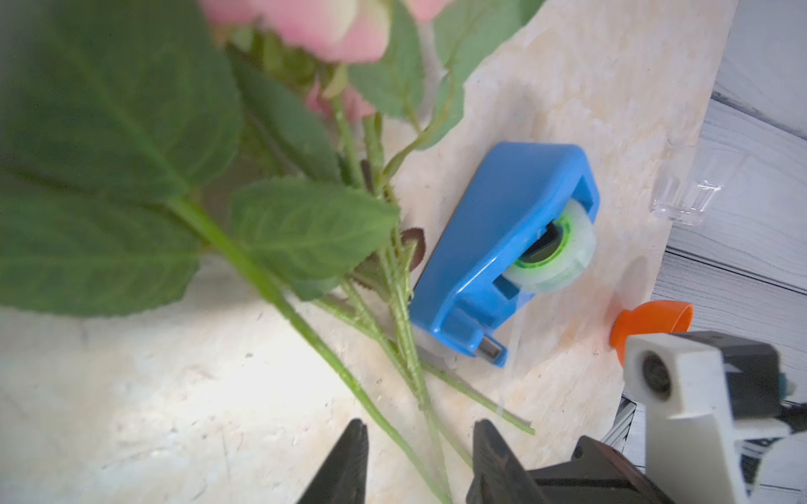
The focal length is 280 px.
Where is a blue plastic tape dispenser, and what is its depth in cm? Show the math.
Pixel: (517, 244)
Endpoints: (459, 352), (572, 144)
Apparent size = sqrt((572 - 459)^2 + (352 - 144)^2) = 237 px
True size: about 11.1 cm
Distance from the camera = focal length * true size / apparent size = 280 * 11.1 / 237 = 13.1 cm
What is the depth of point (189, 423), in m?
0.109
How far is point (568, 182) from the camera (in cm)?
13.8
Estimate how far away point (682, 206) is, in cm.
33.4
